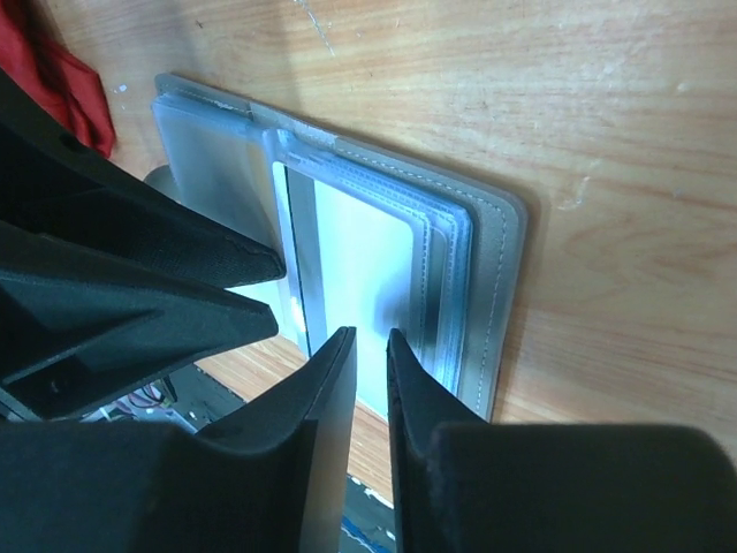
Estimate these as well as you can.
- The pale card at column 365, row 252 is how far from the camera?
- 5.7 inches
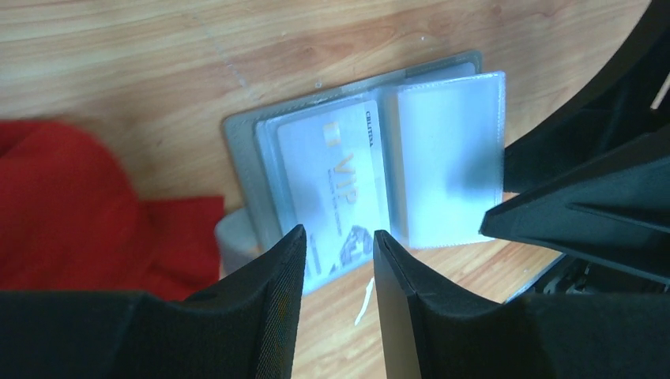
- Pixel column 56, row 244 is how far from the camera?
- 4.1 inches
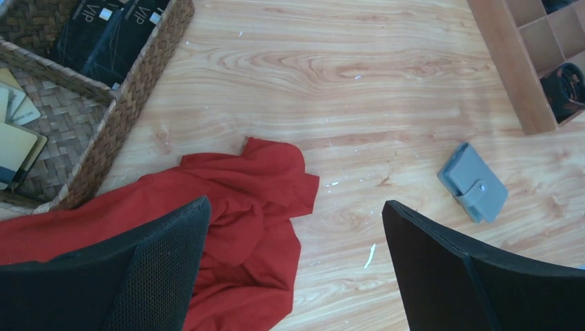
- The red cloth at column 293, row 207 is how far from the camera?
- 13.8 inches
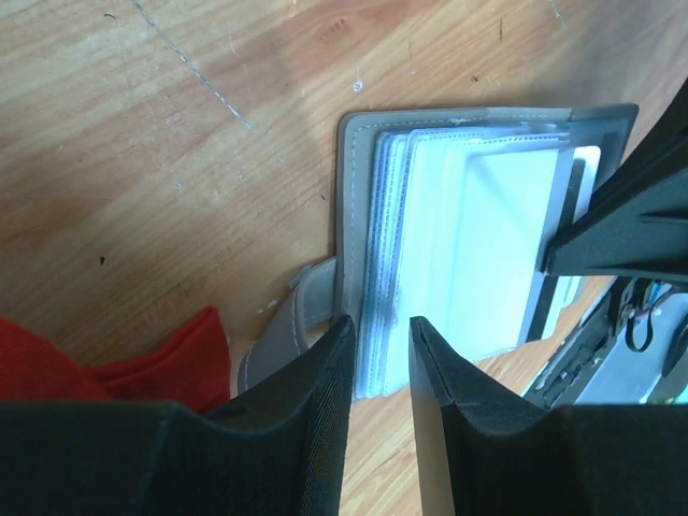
- The credit cards at column 497, row 242 is how far from the camera?
- 6.4 inches
